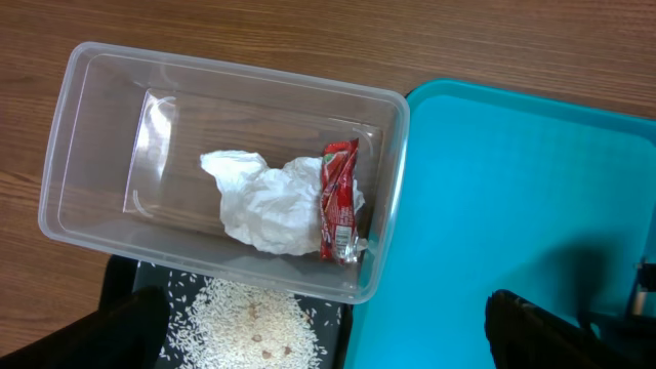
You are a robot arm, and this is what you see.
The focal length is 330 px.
[INFO] the surface at [527, 279] observed depth: 364 millimetres.
[INFO] range the surface at [488, 246] to the surface at [527, 279]: 55 millimetres.
[INFO] depth reading for the surface at [595, 291]: 358 millimetres.
[INFO] distance from camera to the surface at [539, 299]: 362 millimetres.
[INFO] depth to the surface at [488, 246]: 368 millimetres.
